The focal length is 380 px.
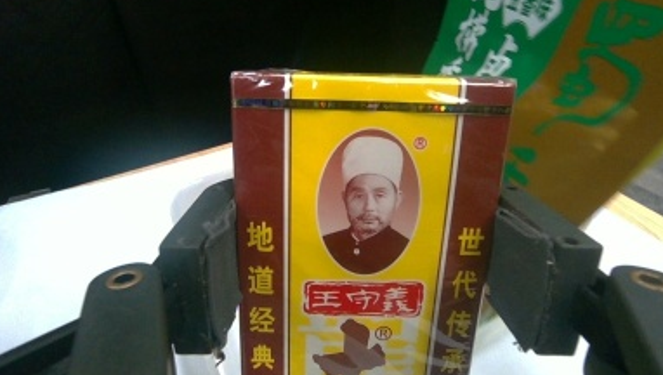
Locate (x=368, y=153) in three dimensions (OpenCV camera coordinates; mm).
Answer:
(8, -7, 78)

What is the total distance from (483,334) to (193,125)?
1171 mm

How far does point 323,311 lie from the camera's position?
0.287ft

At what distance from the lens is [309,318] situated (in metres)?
0.088

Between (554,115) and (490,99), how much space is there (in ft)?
0.261

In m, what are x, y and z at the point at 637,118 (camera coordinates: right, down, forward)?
(0.095, -0.021, 0.118)

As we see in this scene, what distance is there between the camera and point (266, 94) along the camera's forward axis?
7.4cm

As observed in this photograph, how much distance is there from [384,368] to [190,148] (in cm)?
129.8

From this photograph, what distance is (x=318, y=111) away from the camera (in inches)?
2.97

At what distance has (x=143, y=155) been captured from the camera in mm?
1209

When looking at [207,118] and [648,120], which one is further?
[207,118]

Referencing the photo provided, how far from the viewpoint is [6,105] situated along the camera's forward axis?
929 millimetres

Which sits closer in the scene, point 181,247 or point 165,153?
point 181,247

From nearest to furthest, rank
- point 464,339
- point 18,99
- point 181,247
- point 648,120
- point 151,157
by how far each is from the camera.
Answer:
point 181,247 → point 464,339 → point 648,120 → point 18,99 → point 151,157

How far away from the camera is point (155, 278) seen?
64 millimetres

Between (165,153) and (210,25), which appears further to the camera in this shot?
(165,153)

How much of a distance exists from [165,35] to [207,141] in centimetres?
37.4

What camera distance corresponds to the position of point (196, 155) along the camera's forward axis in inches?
16.82

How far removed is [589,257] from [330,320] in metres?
0.053

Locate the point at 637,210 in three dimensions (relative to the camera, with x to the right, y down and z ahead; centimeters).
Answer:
(29.4, 2.2, 36.4)

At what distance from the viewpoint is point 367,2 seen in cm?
127.1

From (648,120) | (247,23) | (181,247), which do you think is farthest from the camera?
(247,23)

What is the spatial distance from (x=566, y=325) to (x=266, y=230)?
61 mm
